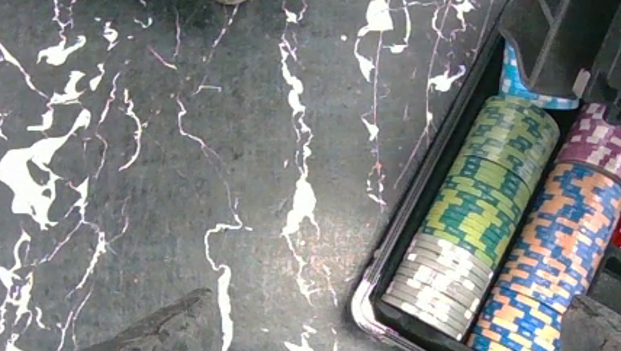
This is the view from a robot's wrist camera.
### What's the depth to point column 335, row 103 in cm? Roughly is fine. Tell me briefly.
Estimated at 32cm.

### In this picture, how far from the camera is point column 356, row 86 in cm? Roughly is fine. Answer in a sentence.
It's roughly 33cm from the lens.

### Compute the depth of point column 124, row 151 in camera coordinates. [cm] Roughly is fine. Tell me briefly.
Estimated at 32cm.

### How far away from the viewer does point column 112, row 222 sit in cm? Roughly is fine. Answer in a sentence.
It's roughly 31cm from the lens.

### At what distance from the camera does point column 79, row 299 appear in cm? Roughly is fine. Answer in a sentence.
It's roughly 30cm from the lens.

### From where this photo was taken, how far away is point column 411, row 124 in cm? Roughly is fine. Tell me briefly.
Somewhere near 32cm.

